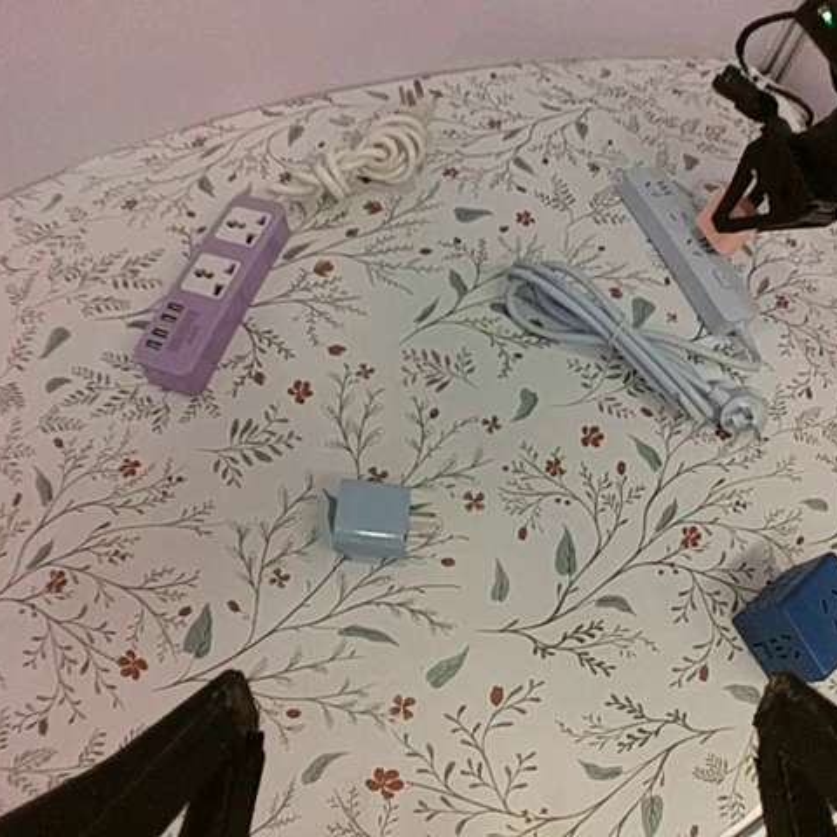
Input: Numbering the items starting from the image's right edge, which gets number 1, the purple power strip or the plug? Format: JSON
Output: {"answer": "the plug"}
Input: Which direction in the camera image, right or left, would you advise sending the gripper so it ends up nearer the purple power strip? Format: JSON
Output: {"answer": "left"}
Input: Suppose a person claims the plug is farther from the lens than the dark-blue cube socket. Is that person right or wrong? Format: JSON
Output: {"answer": "right"}
Input: Seen from the wrist camera, if a straight sideways move brings the gripper against the dark-blue cube socket, which side of the dark-blue cube socket, left or right, gets touched? Format: JSON
Output: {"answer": "left"}
Input: If you swept your eyes up from the bottom edge of the picture, which of the dark-blue cube socket or the plug would you come to first? Format: JSON
Output: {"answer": "the dark-blue cube socket"}
